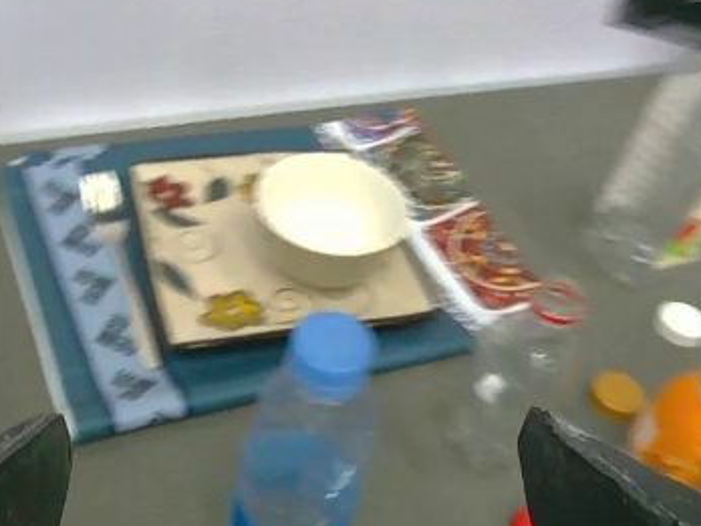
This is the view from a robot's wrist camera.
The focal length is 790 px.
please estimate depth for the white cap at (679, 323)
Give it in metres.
approximately 0.669 meters
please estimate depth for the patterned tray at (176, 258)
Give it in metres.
approximately 0.606 meters
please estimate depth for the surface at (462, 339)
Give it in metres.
approximately 0.612 meters
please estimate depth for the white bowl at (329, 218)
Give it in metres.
approximately 0.609 meters
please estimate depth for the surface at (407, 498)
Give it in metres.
approximately 0.512 meters
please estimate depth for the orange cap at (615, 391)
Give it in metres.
approximately 0.600 meters
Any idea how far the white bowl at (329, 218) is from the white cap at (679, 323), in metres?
approximately 0.306 meters
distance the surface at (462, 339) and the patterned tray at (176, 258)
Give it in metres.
approximately 0.230 meters
